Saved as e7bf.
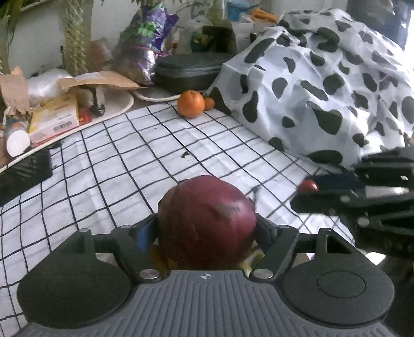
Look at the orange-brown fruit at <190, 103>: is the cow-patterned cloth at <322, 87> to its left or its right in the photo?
Right.
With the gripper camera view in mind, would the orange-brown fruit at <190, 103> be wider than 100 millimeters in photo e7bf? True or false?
False.
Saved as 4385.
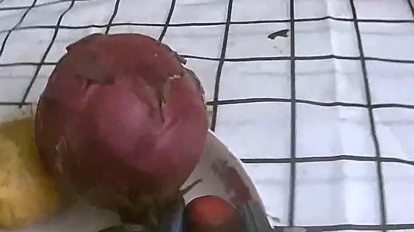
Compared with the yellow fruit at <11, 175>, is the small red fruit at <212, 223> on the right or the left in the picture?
Right.
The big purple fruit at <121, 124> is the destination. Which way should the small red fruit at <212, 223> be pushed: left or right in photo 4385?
Left.
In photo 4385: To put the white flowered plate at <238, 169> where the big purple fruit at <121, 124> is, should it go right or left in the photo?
Left.
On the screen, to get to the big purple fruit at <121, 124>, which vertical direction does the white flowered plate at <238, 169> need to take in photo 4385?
Up.
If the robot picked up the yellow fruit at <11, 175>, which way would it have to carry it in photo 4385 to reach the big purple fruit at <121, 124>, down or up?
Up.
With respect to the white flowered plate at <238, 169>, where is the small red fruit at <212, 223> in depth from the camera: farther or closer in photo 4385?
Closer.
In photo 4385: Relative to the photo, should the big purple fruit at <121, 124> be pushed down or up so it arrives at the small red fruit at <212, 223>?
Down.
